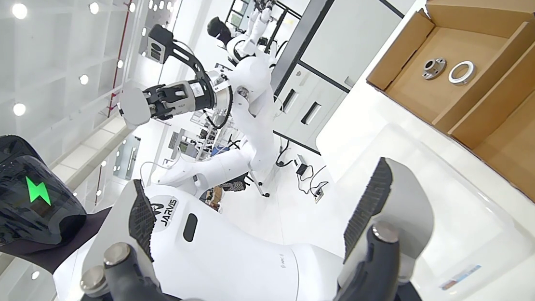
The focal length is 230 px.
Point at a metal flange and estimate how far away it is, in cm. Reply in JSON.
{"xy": [433, 67], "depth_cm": 51.9}
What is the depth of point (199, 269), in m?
0.411
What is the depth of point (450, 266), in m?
0.355
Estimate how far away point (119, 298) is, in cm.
6.4
